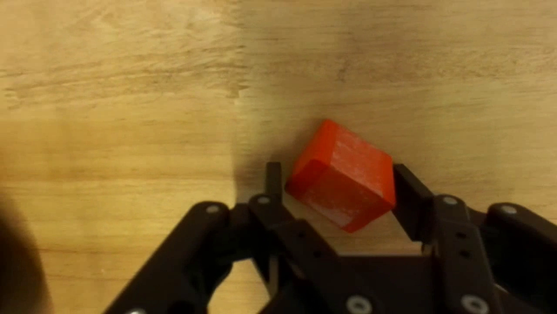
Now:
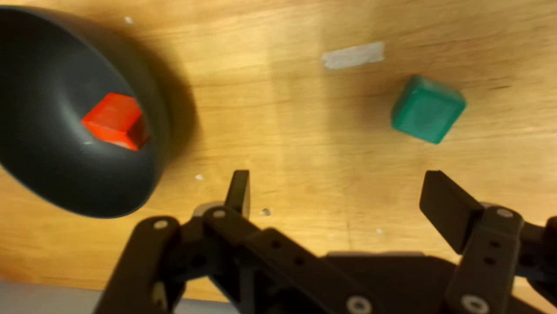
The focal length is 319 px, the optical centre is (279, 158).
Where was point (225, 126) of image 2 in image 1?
[82, 299]
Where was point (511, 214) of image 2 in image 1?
on the gripper
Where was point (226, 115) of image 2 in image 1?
[85, 286]
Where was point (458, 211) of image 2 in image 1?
on the gripper
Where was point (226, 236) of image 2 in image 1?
on the gripper
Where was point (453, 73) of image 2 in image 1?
hidden
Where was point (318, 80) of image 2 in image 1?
hidden
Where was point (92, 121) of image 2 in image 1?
out of view
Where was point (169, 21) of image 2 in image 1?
[16, 171]
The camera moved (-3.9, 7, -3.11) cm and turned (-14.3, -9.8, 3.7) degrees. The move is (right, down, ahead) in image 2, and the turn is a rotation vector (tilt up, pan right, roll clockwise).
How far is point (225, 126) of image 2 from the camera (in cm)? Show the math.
Same point in image 1: (82, 299)
Lens distortion: small
Corrected for the turn = (82, 299) rotated by (14.3, 9.8, -3.7) degrees = (167, 213)
Parallax in y = 213 - 126 = 87 px
Pixels from centre = 213 - 158 = 55 px
Depth = (focal length × move down - pixels from centre × move ahead) / parallax = (319 × 7 - 55 × (-3.11)) / 87 = (2233 - (-171.05)) / 87 = 2404.05 / 87 = 27.6 cm
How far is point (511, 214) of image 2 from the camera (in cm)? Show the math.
Same point in image 1: it moves with the camera, so can't triangulate
Depth ≈ 11.5 cm
